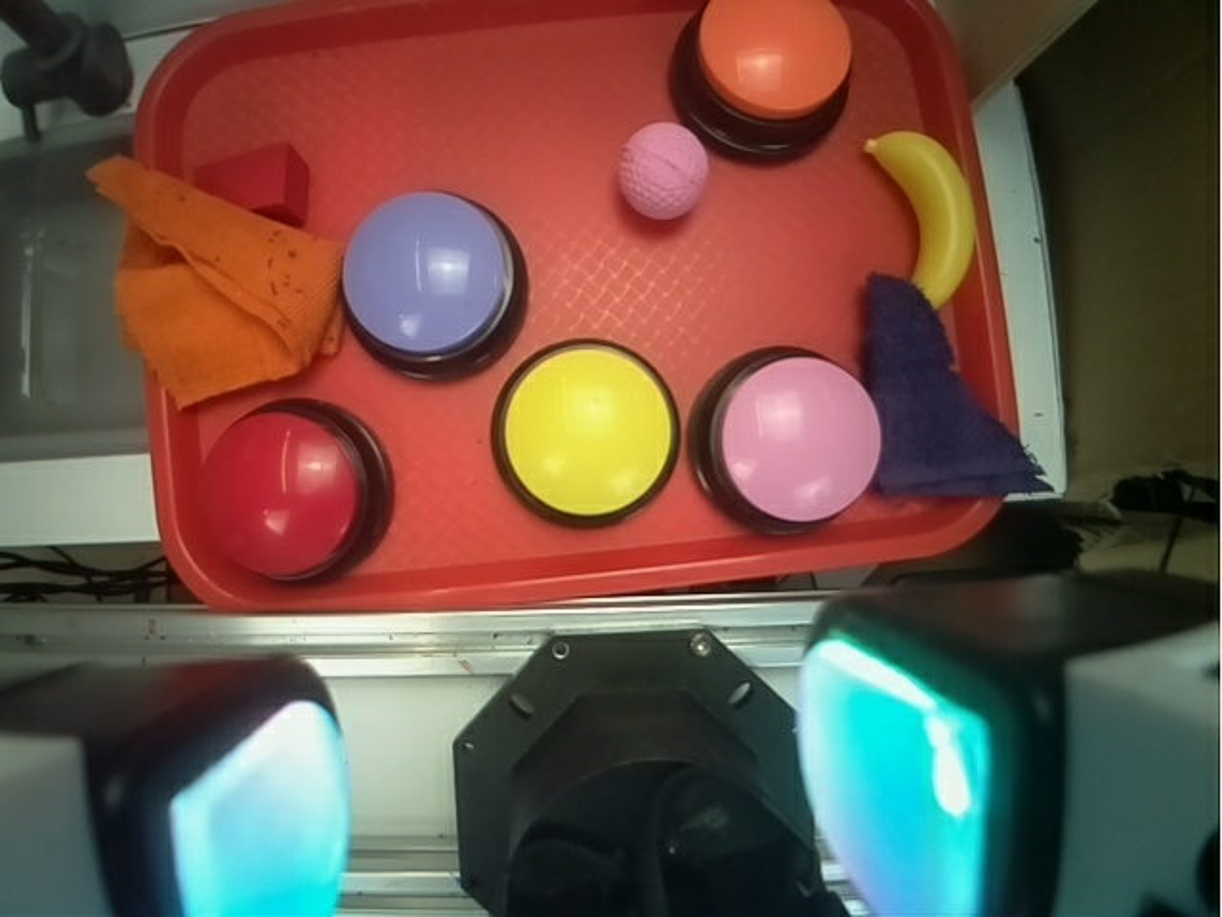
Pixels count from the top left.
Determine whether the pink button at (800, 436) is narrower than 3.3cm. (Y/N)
N
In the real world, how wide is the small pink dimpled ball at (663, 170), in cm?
4.1cm
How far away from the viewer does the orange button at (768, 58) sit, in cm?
27.2cm
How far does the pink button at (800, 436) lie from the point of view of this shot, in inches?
10.8in
